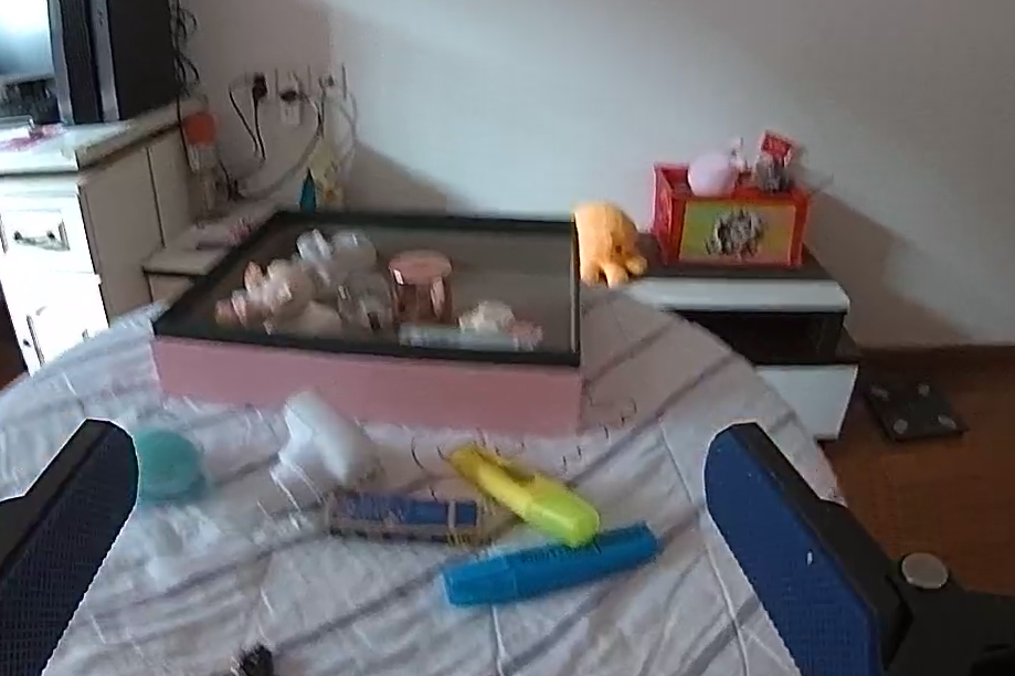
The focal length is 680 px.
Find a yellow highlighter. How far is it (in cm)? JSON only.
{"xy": [529, 494], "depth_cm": 31.0}
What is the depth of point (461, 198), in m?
1.602
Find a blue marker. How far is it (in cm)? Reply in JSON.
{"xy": [541, 569], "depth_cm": 27.7}
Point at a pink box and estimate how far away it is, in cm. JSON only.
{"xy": [511, 260], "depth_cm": 59.9}
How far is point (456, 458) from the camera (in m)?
0.367
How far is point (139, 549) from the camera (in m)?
0.301
